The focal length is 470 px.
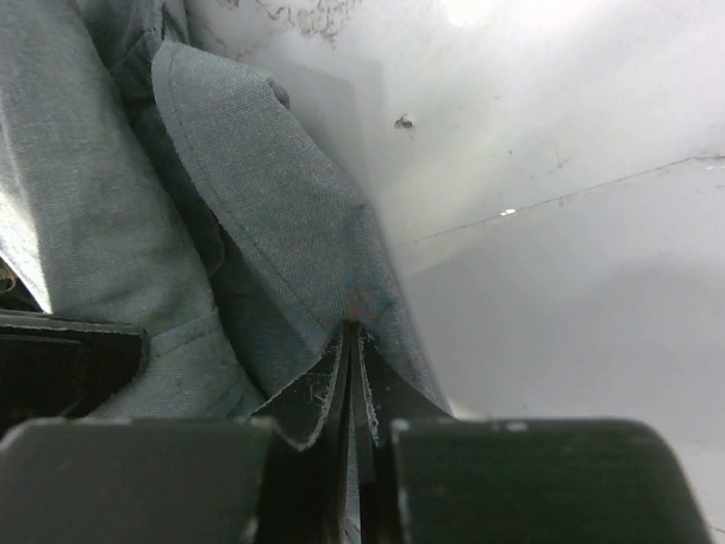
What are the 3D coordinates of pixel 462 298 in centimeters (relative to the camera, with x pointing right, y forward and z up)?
(2.5, 11.6, -0.7)

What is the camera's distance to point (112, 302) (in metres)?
0.12

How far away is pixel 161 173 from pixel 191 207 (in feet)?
0.05

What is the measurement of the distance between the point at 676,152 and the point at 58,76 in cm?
13.6

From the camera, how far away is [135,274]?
0.12 meters

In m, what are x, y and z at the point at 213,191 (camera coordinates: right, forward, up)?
(-0.041, 0.129, 0.022)

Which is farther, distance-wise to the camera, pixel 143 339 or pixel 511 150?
pixel 143 339

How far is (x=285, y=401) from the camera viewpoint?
87 mm

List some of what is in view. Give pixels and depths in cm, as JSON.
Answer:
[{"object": "grey shirt", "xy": [276, 213], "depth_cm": 12.9}]

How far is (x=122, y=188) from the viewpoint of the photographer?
0.12m

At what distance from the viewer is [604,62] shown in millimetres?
73

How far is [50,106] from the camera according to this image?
0.372ft

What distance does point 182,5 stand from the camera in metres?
0.14

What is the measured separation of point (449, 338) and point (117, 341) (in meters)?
0.08

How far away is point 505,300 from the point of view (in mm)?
107

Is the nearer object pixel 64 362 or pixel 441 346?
pixel 64 362

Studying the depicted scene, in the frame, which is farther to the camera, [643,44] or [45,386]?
[45,386]
